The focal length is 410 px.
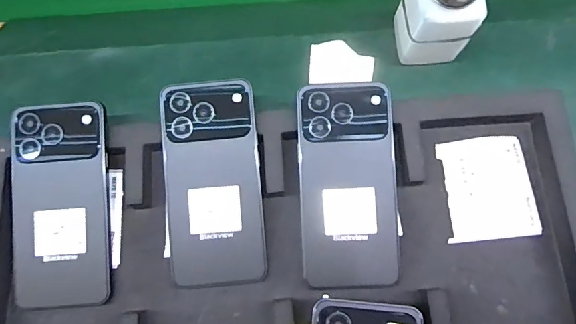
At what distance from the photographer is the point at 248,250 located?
32.7 centimetres

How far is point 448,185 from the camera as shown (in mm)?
345

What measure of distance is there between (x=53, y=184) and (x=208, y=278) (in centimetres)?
14.4

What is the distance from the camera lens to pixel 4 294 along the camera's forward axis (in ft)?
1.05

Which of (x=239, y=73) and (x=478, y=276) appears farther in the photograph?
(x=239, y=73)

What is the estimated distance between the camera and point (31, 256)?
32.4 cm

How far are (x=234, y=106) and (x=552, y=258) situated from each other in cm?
28.2

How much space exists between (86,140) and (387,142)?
24.3cm

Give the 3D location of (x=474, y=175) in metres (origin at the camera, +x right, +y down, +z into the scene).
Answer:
(0.155, 0.011, 0.342)

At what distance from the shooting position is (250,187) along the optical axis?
327mm

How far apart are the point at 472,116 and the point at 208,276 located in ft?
0.83

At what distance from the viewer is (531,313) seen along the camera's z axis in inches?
12.40

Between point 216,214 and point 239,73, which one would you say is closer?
point 216,214

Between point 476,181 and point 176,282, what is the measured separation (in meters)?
0.26

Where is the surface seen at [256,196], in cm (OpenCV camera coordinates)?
(-2.5, 2.7, 32.8)

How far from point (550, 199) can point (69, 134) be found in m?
0.40

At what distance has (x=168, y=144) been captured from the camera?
0.33 metres

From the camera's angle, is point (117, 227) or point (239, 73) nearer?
point (117, 227)

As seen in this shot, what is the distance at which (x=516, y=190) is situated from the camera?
34.3cm

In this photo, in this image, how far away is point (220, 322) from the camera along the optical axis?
322 mm

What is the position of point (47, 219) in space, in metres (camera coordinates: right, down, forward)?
(-0.189, 0.045, 0.323)
